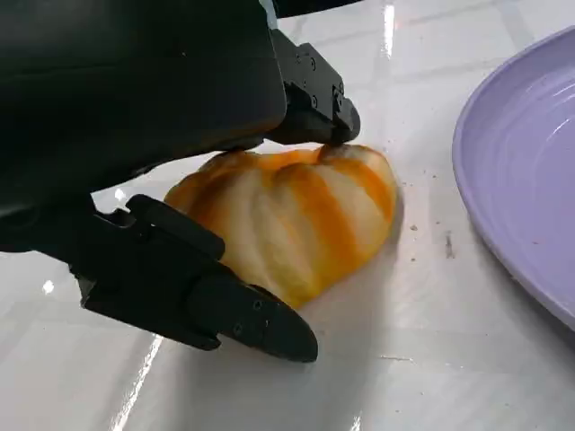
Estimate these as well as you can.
what is distance of the orange-and-white striped bread at (x=296, y=216) to the camera
Answer in millimeters.
132
